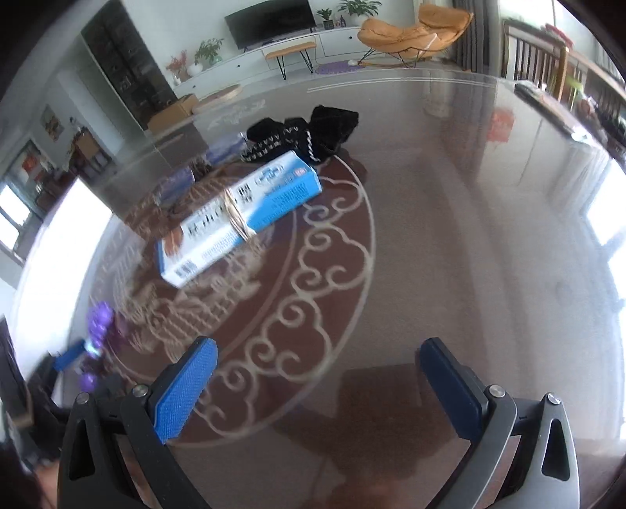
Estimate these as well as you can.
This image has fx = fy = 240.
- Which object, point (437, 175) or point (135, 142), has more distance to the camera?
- point (135, 142)
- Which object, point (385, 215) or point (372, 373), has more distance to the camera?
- point (385, 215)
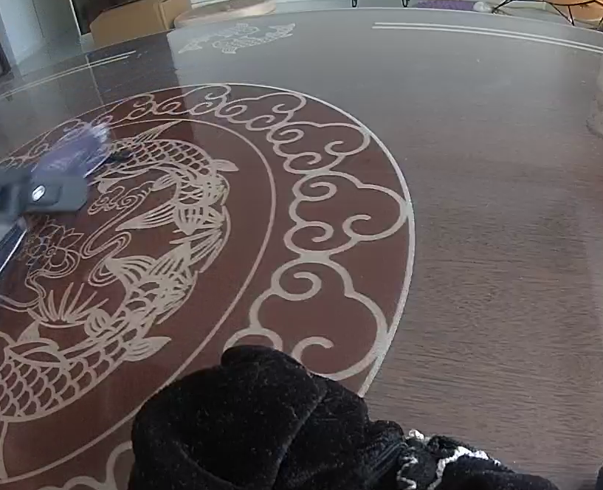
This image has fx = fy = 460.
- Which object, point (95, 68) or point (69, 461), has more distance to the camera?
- point (95, 68)
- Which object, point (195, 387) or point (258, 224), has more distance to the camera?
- point (258, 224)
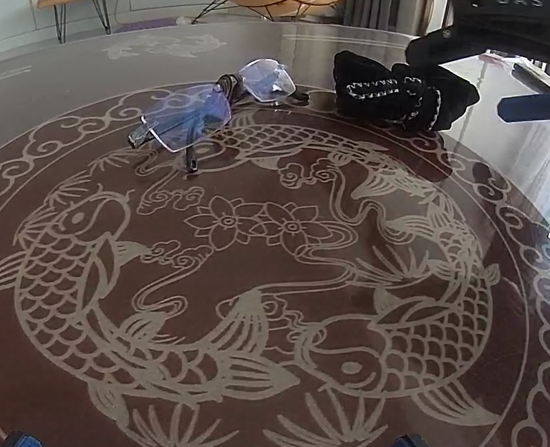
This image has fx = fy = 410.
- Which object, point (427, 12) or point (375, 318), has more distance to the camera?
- point (427, 12)
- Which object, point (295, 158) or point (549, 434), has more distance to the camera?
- point (295, 158)
